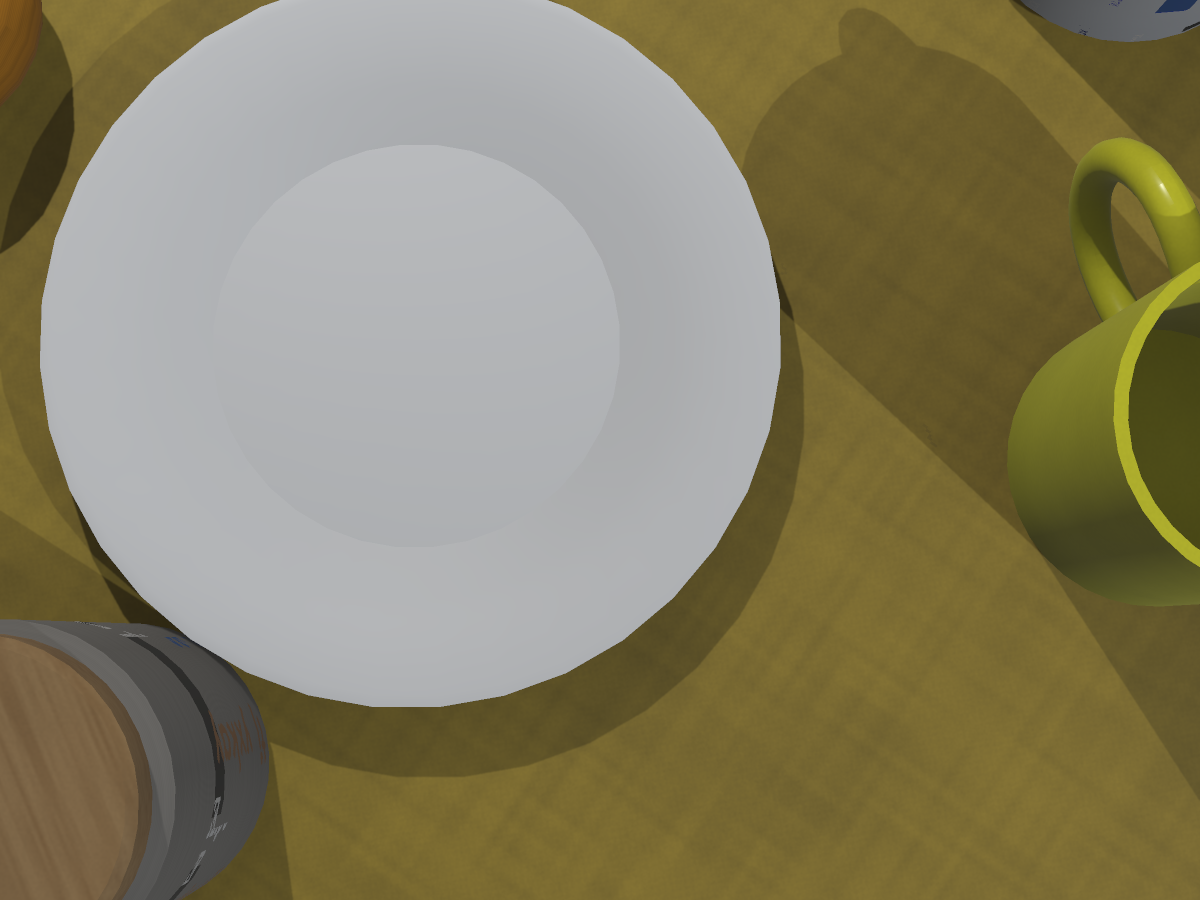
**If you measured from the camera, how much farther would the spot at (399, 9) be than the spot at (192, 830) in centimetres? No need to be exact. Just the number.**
9

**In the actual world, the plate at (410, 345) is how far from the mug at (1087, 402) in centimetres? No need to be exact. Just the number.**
17

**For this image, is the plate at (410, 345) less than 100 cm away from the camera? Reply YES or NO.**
YES

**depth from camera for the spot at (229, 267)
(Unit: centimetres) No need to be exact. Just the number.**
49

